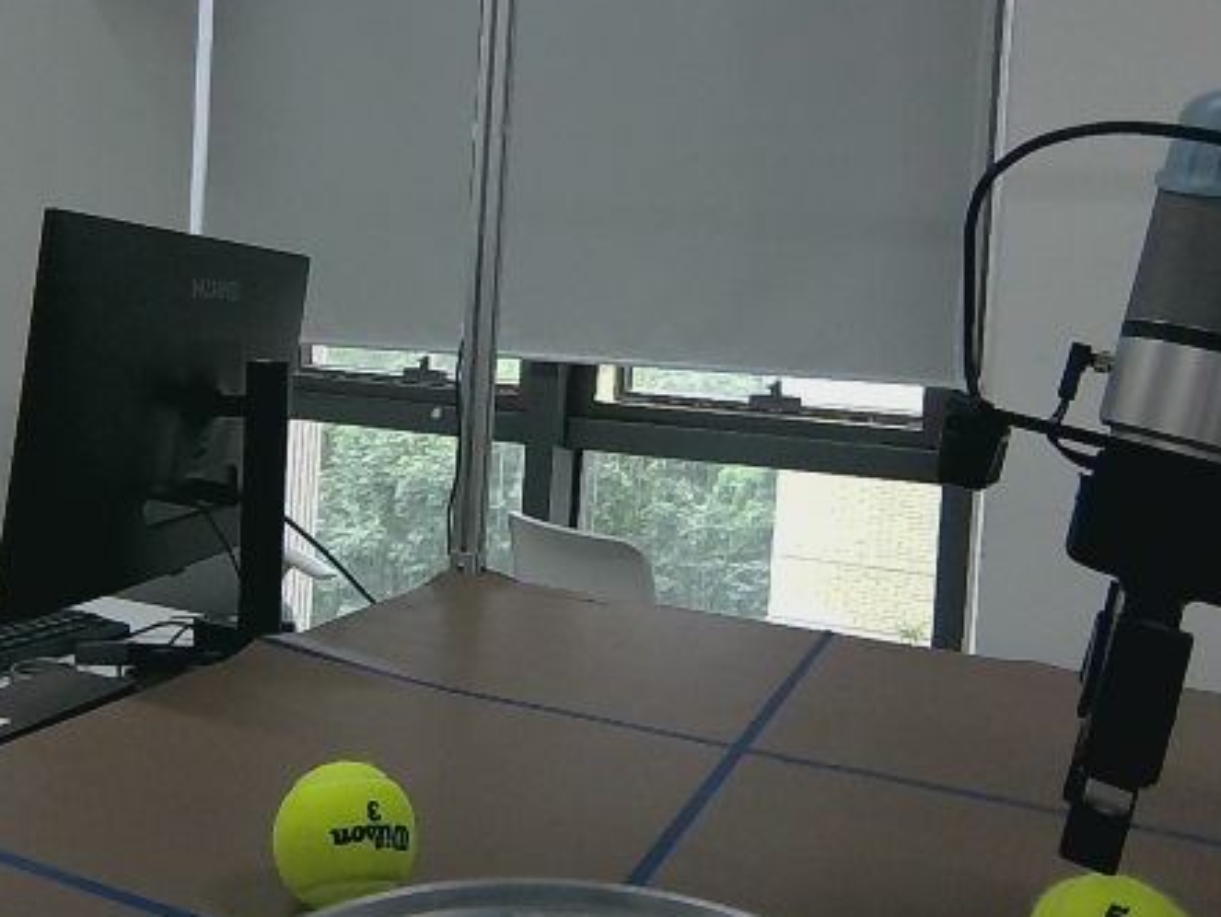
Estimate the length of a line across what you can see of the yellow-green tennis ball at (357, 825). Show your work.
True size ≈ 6.6 cm
Opposite edges: (274, 848), (413, 811)
Size in pixels = √((413 − 274)² + (848 − 811)²) = 144 px
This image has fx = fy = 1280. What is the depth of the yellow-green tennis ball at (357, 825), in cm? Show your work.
Depth = focal length × true size / size in pixels = 1280 × 6.6 / 144 = 58.7 cm
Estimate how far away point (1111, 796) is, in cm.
50.1
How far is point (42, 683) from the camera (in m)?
1.029
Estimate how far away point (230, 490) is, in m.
1.241
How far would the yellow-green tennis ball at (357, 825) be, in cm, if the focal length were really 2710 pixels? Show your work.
Depth = focal length × true size / size in pixels = 2710 × 6.6 / 144 = 124.2 cm
